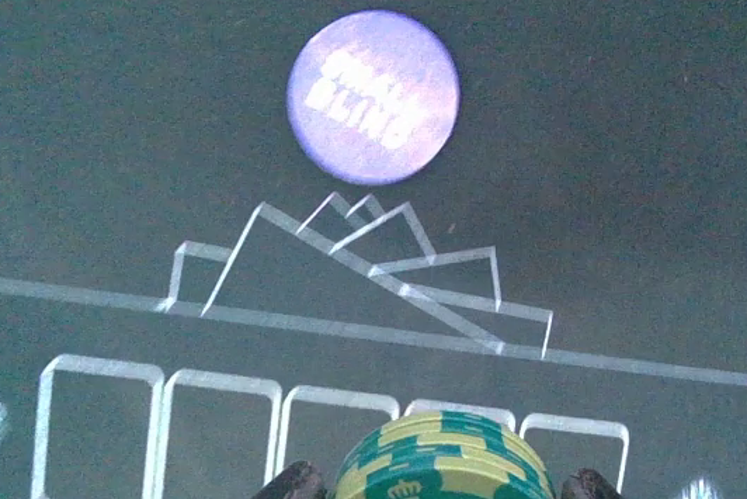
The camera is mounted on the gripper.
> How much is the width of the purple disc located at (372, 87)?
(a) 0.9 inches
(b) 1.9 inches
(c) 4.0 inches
b
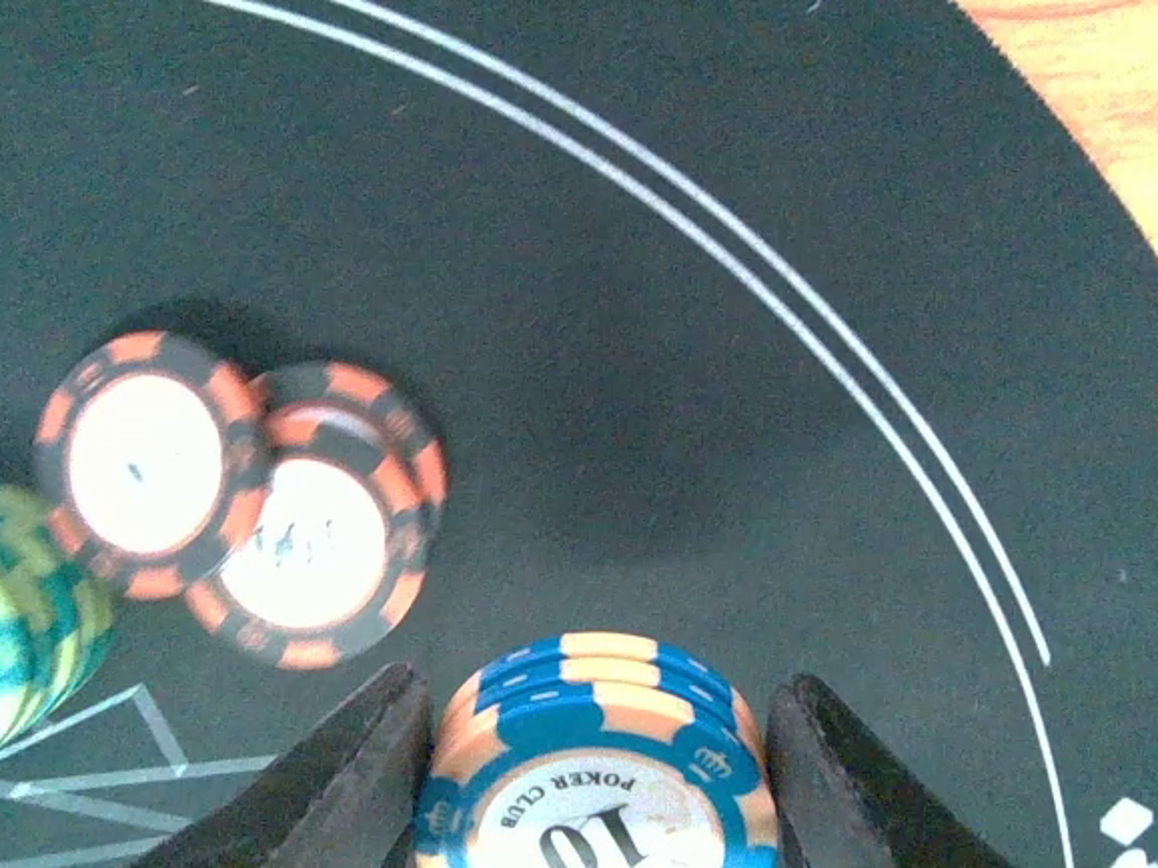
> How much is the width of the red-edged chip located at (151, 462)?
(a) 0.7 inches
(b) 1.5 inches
b
